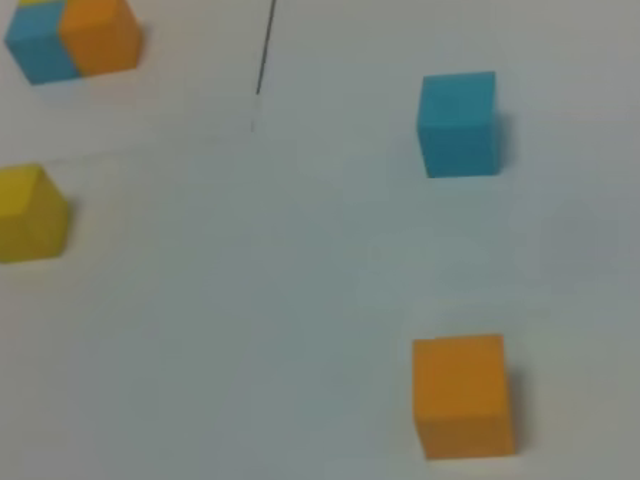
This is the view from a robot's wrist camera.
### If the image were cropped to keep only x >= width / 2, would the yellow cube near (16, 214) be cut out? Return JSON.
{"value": "yes"}

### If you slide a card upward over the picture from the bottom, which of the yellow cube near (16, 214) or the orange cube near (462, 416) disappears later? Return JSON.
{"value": "the yellow cube"}

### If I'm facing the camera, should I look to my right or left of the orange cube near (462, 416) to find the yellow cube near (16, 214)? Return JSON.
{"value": "right"}

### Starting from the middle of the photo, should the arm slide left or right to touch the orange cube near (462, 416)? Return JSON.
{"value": "right"}

